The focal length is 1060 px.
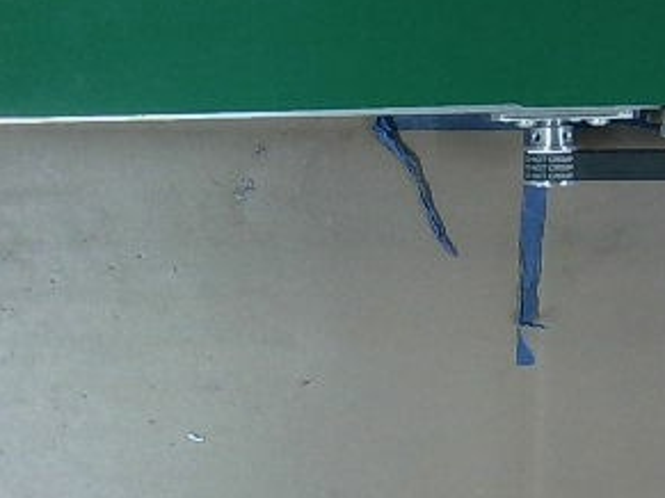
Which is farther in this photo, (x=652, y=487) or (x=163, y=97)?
(x=652, y=487)

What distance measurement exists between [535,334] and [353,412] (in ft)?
0.274

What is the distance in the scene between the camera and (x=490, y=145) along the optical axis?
16.80 inches

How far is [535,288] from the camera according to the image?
17.02 inches

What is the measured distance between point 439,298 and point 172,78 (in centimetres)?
14.4

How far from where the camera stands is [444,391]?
44.1 cm

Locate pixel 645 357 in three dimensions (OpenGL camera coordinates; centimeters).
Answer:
(13.0, -4.5, -43.2)

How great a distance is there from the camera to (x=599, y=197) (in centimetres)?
42.5

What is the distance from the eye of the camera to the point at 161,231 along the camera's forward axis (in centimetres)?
44.3

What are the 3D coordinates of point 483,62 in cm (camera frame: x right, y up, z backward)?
(5.0, 6.1, -35.2)

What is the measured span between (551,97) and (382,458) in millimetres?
177

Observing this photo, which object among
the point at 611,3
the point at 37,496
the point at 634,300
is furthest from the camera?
the point at 37,496

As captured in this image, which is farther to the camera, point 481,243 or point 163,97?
point 481,243

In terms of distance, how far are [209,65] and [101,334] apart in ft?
0.471

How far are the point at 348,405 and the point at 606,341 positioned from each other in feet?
0.364

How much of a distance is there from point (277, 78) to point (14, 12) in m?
0.089

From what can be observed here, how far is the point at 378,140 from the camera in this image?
1.412 feet

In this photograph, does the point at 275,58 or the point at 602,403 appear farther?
the point at 602,403

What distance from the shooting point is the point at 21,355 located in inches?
17.88

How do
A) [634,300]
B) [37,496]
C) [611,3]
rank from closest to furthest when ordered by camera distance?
[611,3] < [634,300] < [37,496]

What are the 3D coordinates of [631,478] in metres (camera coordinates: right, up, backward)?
(0.127, -0.097, -0.439)

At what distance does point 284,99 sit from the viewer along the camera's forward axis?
1.177 feet

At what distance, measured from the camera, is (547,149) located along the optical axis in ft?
1.243
